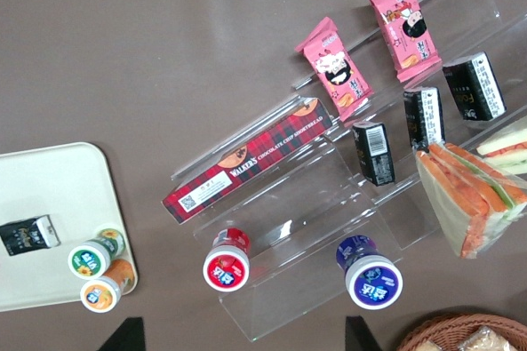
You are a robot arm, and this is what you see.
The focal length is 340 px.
Operator: distance gripper fingertips→the orange-layered wedge at (468, 197) (metres)? Roughly is fine. Number only.
Robot: 0.27
